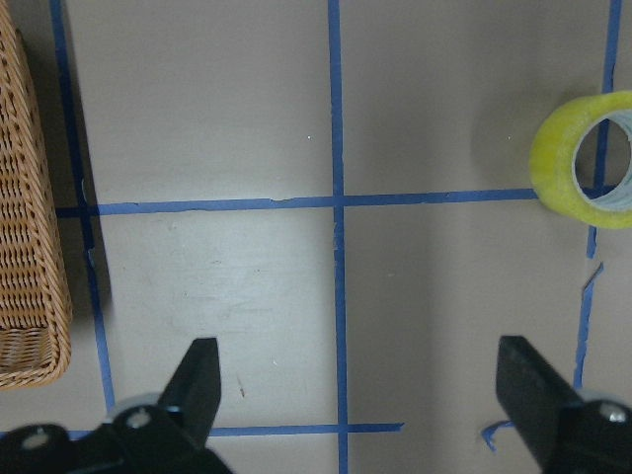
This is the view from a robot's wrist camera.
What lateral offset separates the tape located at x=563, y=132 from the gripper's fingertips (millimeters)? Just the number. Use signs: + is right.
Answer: 174
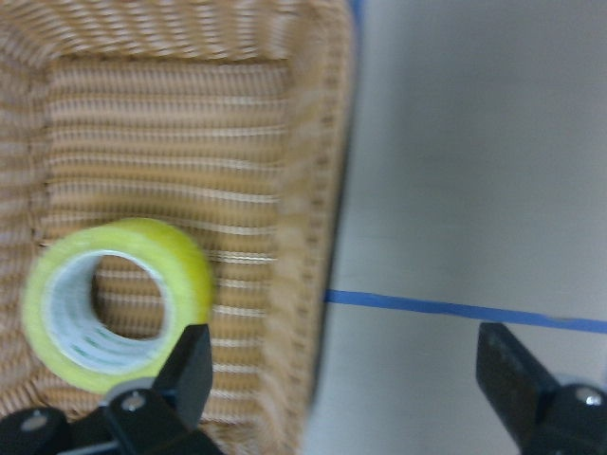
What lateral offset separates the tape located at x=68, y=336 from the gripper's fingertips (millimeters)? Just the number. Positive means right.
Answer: -168
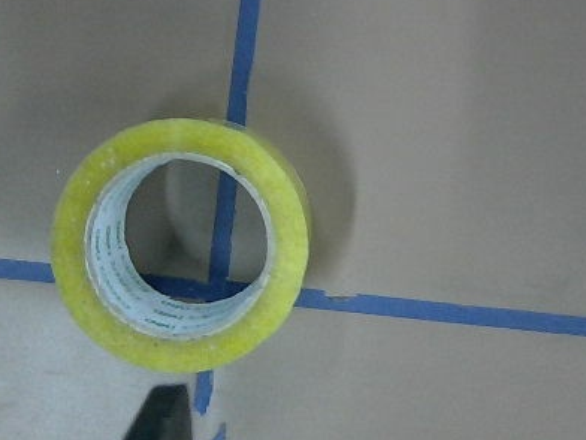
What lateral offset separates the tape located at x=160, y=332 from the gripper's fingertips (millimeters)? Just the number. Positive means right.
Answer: -94
